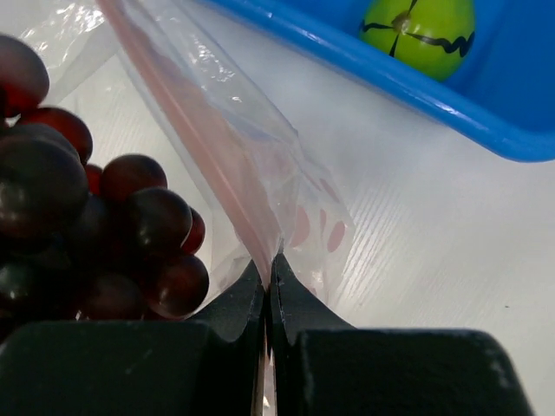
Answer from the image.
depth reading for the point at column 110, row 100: 32.5 cm
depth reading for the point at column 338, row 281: 33.5 cm
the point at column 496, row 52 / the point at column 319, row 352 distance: 34.8 cm
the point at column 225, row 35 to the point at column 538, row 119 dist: 25.8 cm
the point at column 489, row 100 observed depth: 26.7 cm
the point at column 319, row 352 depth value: 3.2 cm
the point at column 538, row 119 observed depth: 21.2 cm
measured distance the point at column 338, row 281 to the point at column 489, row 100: 20.2 cm
